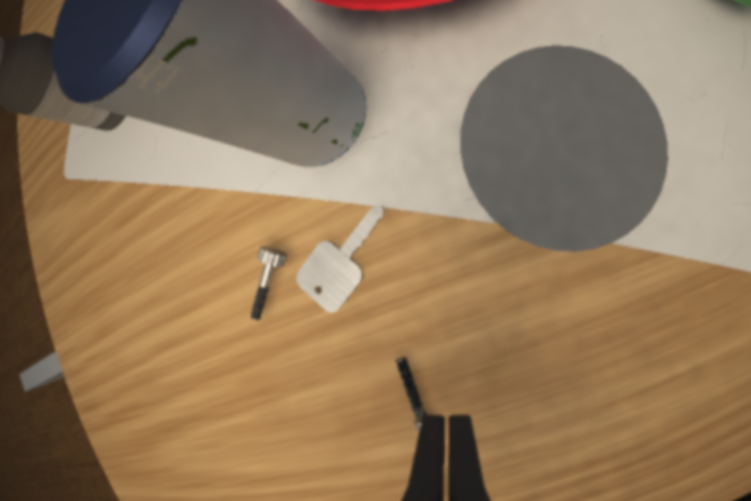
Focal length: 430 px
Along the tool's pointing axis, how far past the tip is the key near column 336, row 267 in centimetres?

10.0 centimetres

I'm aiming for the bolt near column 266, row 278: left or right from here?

left

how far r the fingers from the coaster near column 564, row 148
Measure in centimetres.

13.3 centimetres

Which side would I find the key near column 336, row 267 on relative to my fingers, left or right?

left

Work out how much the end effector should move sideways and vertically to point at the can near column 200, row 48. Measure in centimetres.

left: 5.7 centimetres; up: 10.1 centimetres

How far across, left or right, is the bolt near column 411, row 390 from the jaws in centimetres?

left: 1.6 centimetres

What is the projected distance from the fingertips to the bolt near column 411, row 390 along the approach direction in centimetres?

7.7 centimetres

